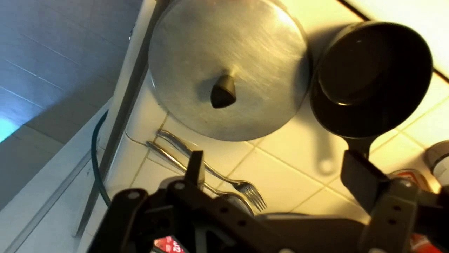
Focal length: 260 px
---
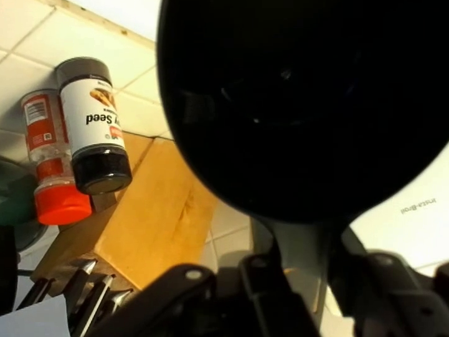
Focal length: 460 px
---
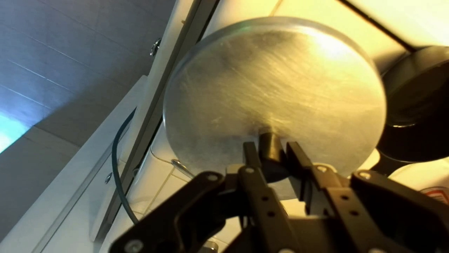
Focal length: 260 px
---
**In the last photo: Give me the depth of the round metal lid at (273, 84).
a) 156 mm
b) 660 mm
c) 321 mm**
a

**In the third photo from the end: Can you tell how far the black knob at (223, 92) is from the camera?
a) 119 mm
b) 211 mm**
b

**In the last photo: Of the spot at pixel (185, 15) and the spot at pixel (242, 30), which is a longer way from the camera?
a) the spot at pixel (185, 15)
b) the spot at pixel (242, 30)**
a

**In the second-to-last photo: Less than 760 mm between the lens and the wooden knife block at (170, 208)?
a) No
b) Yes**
b

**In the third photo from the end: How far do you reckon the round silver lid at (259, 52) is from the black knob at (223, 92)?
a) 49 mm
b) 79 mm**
a

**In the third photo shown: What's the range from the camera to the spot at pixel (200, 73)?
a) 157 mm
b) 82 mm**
a

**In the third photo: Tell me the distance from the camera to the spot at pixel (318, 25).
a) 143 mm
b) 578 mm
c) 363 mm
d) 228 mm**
a

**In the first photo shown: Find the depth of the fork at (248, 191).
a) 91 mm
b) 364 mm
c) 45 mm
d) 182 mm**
b

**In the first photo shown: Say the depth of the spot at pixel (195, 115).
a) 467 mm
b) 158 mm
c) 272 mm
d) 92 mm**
c

